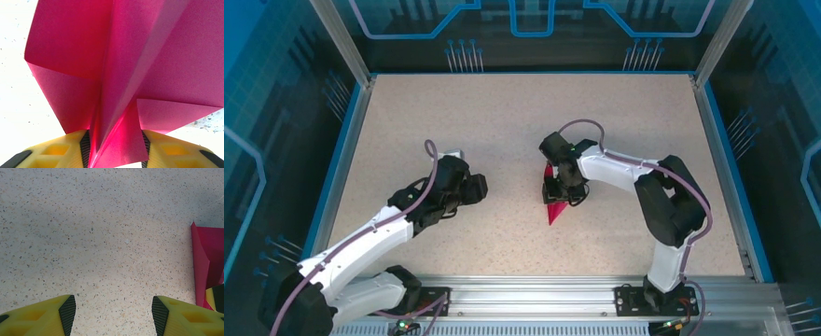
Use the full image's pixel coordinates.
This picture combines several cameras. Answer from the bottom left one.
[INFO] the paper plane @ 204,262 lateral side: right
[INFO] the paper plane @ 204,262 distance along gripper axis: 14.1 cm
